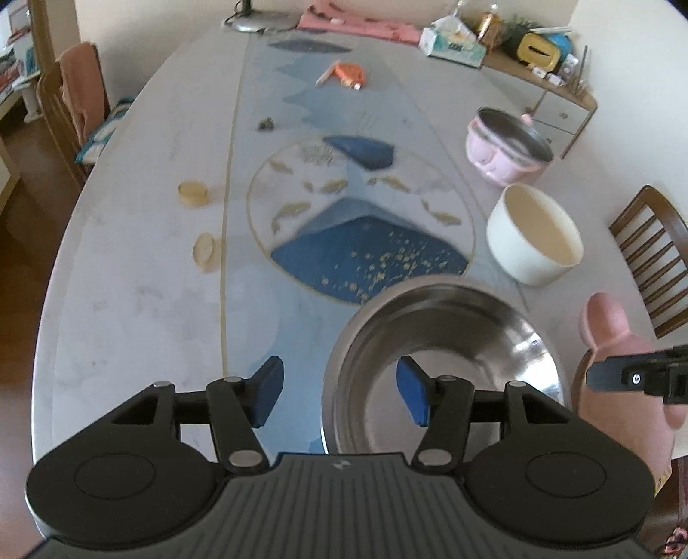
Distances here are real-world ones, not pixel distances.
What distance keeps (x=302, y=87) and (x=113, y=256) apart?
38.5 centimetres

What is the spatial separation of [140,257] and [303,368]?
0.592ft

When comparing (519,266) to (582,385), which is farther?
(519,266)

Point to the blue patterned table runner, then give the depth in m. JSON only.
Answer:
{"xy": [344, 254], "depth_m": 0.290}

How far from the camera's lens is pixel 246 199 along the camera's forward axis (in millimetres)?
306

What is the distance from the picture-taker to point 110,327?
21.6 centimetres

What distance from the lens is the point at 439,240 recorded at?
1.047 ft

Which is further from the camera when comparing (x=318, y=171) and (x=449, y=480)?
(x=318, y=171)

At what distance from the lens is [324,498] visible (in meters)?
0.049

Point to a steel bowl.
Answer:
(443,366)

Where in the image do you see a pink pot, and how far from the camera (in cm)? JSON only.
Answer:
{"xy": [508, 145], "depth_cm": 32.4}

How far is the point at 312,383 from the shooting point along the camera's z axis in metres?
0.226

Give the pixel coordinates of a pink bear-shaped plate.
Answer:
[622, 419]

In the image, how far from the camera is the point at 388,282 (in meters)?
0.282

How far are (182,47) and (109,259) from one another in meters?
0.619

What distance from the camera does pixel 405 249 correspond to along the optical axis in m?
0.304

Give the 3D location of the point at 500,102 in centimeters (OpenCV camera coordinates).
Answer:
(36.3, -41.8, 57.9)

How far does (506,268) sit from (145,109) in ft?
1.779

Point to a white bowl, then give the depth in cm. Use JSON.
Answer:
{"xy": [537, 232], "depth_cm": 32.5}

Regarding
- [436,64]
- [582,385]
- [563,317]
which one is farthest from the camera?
[436,64]

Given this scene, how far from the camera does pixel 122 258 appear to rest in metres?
0.249

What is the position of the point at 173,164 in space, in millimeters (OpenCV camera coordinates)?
(-194, -141, 318)

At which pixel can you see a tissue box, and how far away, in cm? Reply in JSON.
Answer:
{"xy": [452, 43], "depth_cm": 61.6}
